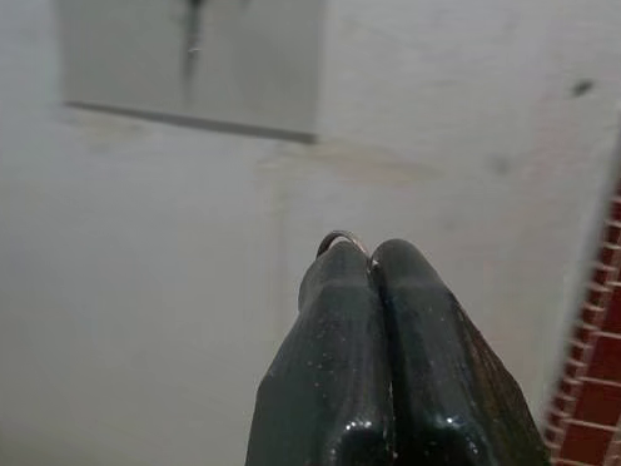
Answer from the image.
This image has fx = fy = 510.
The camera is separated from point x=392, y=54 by 43cm.
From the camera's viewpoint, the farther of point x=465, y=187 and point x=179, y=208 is point x=179, y=208.
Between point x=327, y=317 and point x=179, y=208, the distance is 52cm.
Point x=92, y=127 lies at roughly 56cm from the camera.
